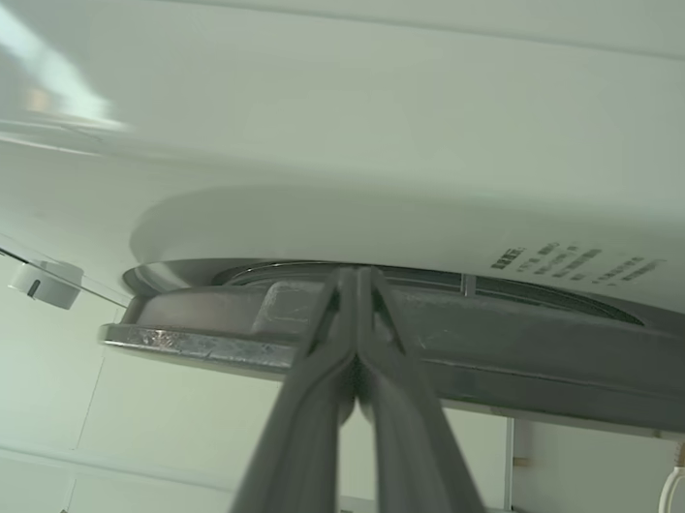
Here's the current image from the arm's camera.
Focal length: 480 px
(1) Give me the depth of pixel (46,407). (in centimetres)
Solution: I'd estimate 120.5 cm.
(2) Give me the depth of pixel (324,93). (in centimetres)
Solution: I'd estimate 13.2 cm.
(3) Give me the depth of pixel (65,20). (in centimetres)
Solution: I'd estimate 13.5 cm.
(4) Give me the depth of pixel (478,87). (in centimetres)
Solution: I'd estimate 13.4 cm.
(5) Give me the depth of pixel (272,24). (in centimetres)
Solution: I'd estimate 13.6 cm.
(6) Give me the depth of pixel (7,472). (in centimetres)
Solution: I'd estimate 116.3 cm.
